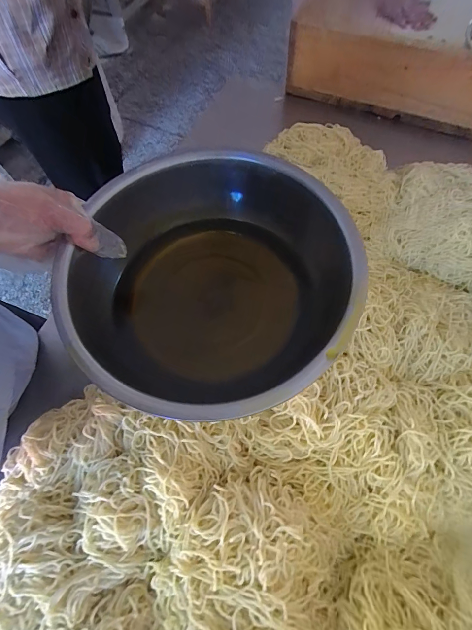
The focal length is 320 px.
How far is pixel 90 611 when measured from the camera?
35.4cm

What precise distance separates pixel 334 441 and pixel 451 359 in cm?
21.1

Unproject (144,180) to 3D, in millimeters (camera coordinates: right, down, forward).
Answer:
(-111, -163, 391)

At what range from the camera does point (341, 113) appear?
0.772 meters

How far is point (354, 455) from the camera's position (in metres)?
0.387

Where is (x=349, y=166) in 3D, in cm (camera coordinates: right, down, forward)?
(21.3, -27.9, 60.4)

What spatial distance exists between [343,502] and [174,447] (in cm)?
21.6

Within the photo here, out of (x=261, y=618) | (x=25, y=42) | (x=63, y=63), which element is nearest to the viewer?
(x=261, y=618)

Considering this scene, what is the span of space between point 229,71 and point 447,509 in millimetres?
2382

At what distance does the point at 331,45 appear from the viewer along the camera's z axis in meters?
0.662

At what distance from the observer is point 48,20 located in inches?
25.90

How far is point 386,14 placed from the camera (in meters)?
0.937

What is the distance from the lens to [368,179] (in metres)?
0.589

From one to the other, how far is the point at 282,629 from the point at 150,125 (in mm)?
2284

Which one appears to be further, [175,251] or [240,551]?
[175,251]

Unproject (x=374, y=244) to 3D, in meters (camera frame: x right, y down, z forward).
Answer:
(0.245, -0.124, 0.569)

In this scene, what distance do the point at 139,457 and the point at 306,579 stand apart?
23.8 centimetres

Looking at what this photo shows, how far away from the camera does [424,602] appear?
1.140 ft

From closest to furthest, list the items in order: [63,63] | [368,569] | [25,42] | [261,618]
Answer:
[261,618] < [368,569] < [25,42] < [63,63]

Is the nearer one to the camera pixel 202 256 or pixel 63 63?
pixel 202 256

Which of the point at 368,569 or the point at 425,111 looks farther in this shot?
the point at 425,111

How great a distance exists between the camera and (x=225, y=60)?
6.712ft

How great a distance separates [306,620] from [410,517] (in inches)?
6.18
